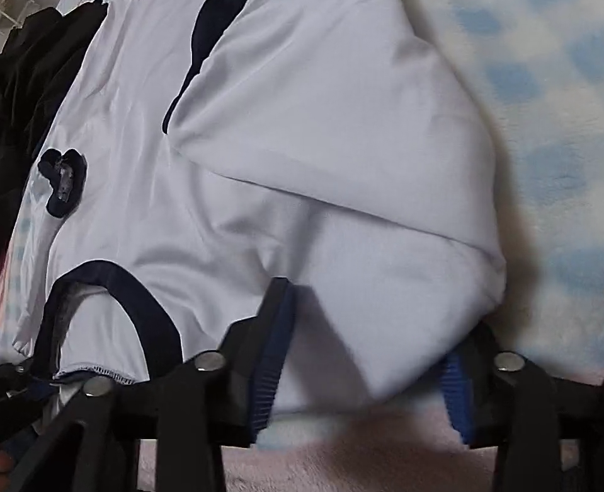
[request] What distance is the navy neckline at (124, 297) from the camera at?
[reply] roughly 14.8 cm
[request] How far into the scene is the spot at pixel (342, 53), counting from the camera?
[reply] roughly 10.3 cm
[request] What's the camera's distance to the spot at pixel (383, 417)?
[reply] roughly 10.2 cm
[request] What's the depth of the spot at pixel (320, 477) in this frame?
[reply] roughly 11.2 cm
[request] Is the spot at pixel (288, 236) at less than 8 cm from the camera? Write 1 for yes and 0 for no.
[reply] 0
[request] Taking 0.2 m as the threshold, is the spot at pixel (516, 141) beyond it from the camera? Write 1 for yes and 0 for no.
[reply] 0
